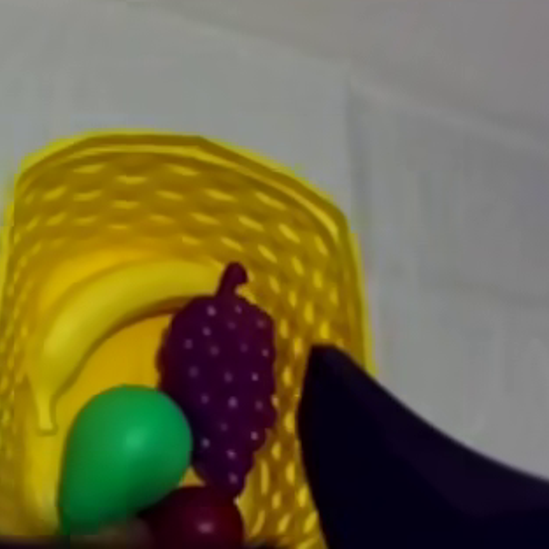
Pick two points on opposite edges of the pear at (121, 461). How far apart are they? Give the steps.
True size ≈ 5.8 cm
Edges: (62, 461), (190, 461)
Apparent size = 190 - 62 = 128 px
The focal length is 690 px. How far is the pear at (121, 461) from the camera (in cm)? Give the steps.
Depth = focal length × true size / apparent size = 690 × 5.8 / 128 = 31.3 cm
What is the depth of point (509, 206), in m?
0.530
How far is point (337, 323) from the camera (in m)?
0.339
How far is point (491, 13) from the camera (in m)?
0.512
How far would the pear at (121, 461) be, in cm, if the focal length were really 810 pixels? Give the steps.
Depth = focal length × true size / apparent size = 810 × 5.8 / 128 = 36.7 cm
